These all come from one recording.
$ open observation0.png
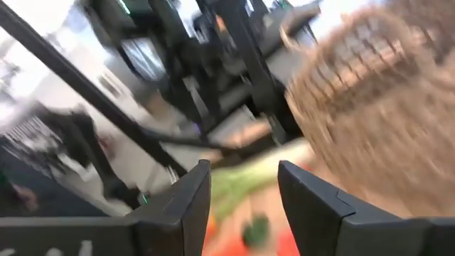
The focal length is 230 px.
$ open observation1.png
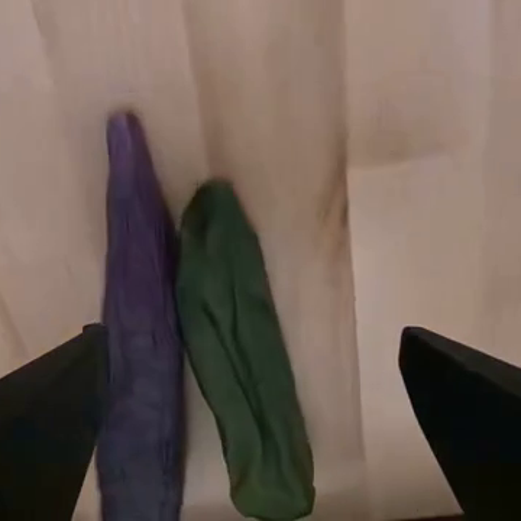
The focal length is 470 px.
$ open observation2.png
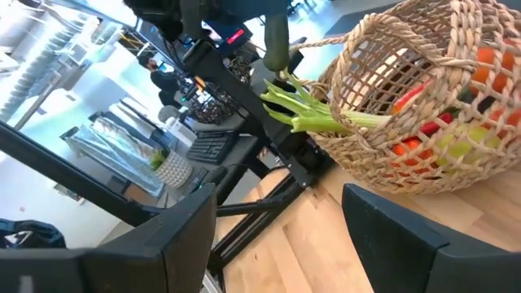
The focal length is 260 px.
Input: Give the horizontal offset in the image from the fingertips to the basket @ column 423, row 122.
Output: Right 17.2 cm.
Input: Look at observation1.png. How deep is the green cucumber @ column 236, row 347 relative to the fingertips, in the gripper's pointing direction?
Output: Approx. 4.9 cm.
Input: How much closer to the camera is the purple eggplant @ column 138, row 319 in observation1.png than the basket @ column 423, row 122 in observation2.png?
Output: 13.0 cm.
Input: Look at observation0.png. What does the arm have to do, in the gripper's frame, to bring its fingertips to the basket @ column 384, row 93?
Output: Right 15.2 cm / up 0.8 cm / forward 13.6 cm.
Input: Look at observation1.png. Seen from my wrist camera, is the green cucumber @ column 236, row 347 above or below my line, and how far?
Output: Down 3.0 cm.
